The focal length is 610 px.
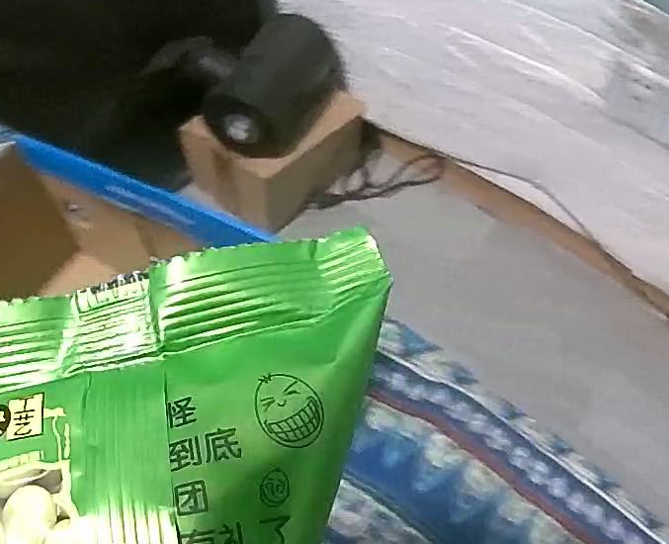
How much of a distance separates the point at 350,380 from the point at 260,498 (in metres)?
0.020

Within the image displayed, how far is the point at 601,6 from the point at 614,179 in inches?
9.58

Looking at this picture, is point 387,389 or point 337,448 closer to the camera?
point 337,448

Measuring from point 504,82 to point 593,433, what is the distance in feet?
1.526

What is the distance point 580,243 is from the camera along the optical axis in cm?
88.2

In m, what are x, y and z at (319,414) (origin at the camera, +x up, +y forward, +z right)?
(-0.018, 0.078, -0.002)

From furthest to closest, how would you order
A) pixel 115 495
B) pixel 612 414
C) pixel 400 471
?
pixel 612 414 > pixel 400 471 > pixel 115 495

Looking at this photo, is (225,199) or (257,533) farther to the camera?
(225,199)

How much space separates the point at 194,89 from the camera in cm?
83.1

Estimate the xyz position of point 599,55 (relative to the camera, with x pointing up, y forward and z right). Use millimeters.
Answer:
(273, 670, 338)

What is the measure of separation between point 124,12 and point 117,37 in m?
0.034

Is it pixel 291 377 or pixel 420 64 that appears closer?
pixel 291 377

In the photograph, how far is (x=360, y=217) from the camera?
36.54 inches

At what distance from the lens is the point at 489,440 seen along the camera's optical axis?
31.7 centimetres

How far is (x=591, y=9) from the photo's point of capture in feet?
2.077

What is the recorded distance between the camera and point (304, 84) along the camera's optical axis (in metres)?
0.852

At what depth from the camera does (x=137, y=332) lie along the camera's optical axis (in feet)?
0.257

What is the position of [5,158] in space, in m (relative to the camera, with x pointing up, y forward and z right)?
(0.078, 0.332, -0.194)

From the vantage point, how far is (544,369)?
0.789 meters

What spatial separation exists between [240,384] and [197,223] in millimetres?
227

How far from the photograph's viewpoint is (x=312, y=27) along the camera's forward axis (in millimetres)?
873

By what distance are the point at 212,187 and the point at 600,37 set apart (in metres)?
0.601

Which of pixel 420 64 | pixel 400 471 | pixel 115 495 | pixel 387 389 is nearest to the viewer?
pixel 115 495
